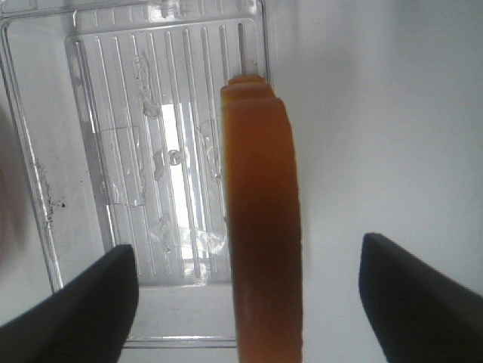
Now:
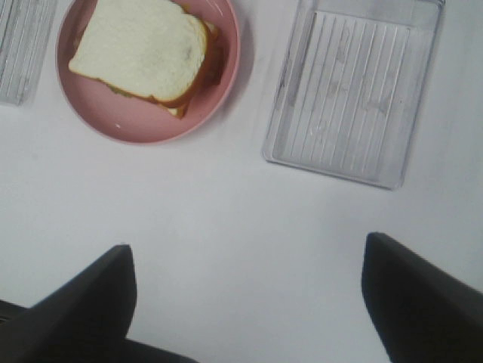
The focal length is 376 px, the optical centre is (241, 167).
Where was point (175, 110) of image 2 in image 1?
out of view
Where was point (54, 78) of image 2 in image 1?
out of view
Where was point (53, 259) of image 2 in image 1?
out of view
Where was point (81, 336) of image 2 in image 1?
on the gripper
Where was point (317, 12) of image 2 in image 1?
[82, 38]
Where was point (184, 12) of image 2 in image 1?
out of view
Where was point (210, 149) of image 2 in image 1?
[26, 295]
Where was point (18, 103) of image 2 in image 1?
out of view
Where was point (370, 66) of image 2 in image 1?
[203, 107]
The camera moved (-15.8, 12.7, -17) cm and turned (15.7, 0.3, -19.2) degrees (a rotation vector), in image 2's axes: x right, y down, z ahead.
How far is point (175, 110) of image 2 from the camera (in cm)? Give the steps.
In image 1: out of view, so can't triangulate
Depth ≈ 40.1 cm
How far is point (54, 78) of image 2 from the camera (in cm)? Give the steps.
In image 1: out of view, so can't triangulate
Depth ≈ 44.8 cm
